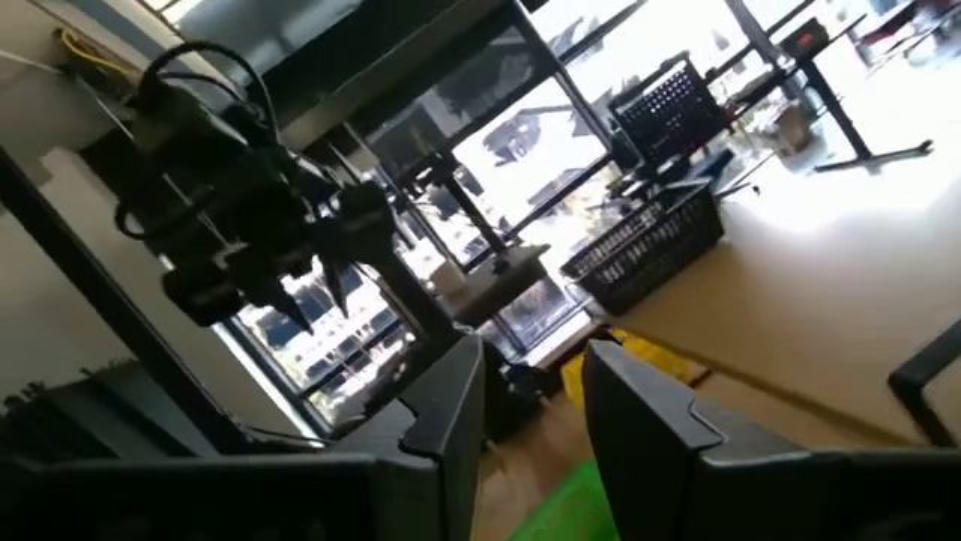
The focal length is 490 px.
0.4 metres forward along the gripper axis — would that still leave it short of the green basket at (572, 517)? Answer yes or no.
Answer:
no
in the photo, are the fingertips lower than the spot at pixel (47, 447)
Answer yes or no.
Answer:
no
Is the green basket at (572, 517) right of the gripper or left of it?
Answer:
right
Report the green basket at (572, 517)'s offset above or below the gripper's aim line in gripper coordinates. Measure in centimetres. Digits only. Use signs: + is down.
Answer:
30.9
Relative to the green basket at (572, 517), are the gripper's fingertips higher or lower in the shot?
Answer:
higher
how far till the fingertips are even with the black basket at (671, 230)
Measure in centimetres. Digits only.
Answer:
35.2
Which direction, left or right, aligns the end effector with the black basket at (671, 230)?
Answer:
right
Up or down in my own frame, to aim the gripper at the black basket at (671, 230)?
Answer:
down
